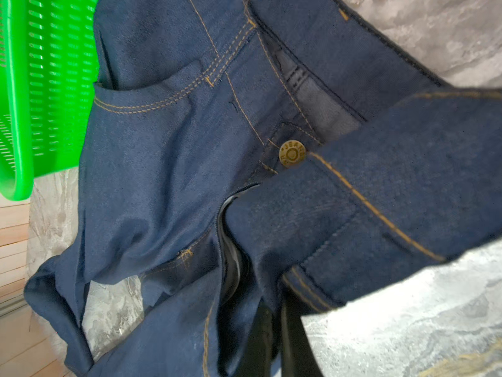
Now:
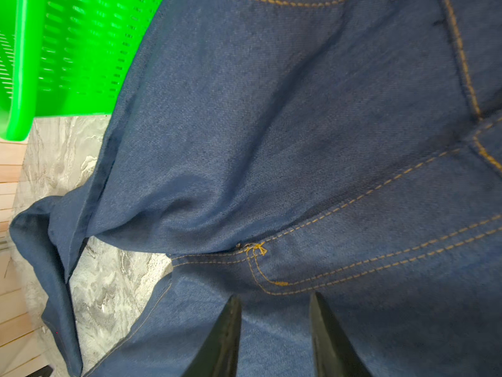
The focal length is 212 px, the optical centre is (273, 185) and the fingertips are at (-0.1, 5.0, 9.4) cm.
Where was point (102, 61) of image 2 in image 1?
[79, 116]
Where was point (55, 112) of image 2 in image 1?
[49, 170]
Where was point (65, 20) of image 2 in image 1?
[46, 92]
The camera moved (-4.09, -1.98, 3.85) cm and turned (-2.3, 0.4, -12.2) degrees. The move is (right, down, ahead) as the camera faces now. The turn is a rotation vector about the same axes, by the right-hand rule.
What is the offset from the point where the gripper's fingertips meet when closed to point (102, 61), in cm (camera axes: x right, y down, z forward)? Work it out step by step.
Match in image 1: (79, 116)
Lens distortion: small
Without the rotation = (79, 116) rotated by (2.3, -0.4, 12.2) degrees = (93, 65)
Shift in x = 93 - 102 = -9 px, too small to triangulate
Estimated depth: about 18.2 cm
Right of the camera: about -14.7 cm
Down from the camera: about -10.0 cm
From the fingertips = (right, down, depth) - fingertips = (-14.7, -10.0, 18.2) - (-0.1, 5.0, 9.4) = (-14.6, -15.0, 8.8) cm
Would closing now pinch that exact spot? no
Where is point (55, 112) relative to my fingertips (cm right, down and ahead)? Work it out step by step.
Match in image 1: (49, 170)
Lens distortion: small
Without the rotation = (49, 170) rotated by (2.3, -0.4, 12.2) degrees = (53, 113)
Shift in x = 53 - 55 = -2 px, too small to triangulate
Estimated depth: about 18.2 cm
Right of the camera: about -18.8 cm
Down from the camera: about -5.9 cm
From the fingertips = (right, down, depth) - fingertips = (-18.8, -5.9, 18.2) - (-0.1, 5.0, 9.4) = (-18.7, -10.9, 8.8) cm
Would closing now pinch that exact spot? no
